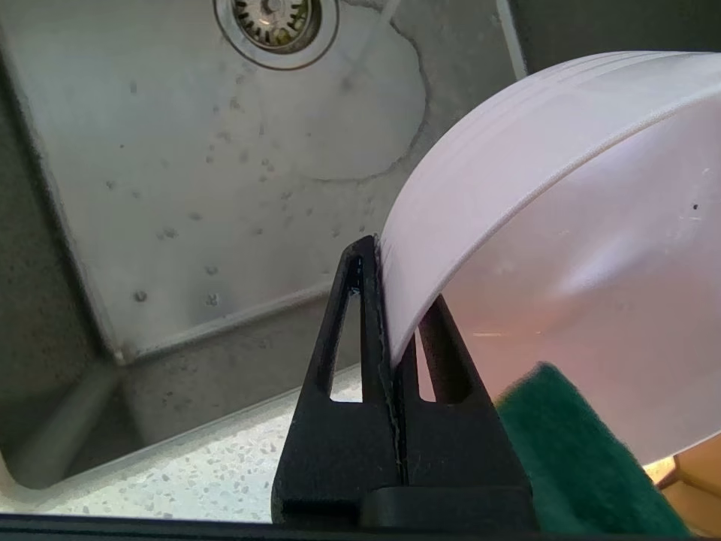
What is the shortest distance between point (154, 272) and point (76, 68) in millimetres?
186

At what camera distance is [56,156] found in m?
0.39

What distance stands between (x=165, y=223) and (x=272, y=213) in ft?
0.31

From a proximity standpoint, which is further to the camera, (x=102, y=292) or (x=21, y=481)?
(x=102, y=292)

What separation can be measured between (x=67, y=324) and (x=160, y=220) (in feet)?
0.39

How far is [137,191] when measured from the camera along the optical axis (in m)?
0.41

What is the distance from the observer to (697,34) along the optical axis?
0.37 m

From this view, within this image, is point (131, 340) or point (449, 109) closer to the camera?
point (131, 340)

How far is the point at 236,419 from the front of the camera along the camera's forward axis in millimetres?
237

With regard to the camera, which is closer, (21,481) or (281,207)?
(21,481)

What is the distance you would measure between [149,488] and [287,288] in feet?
0.81

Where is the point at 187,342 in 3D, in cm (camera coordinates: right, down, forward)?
(-15.0, 6.2, 41.4)

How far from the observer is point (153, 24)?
1.397ft

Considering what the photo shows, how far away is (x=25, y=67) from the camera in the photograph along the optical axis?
1.278 ft

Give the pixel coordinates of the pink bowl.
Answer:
(600, 226)

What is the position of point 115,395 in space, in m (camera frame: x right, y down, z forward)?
(-0.169, 0.086, 0.325)

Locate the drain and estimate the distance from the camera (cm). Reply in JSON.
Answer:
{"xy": [277, 22], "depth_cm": 46.0}

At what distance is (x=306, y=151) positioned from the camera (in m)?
0.46

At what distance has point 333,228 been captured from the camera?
46.3cm
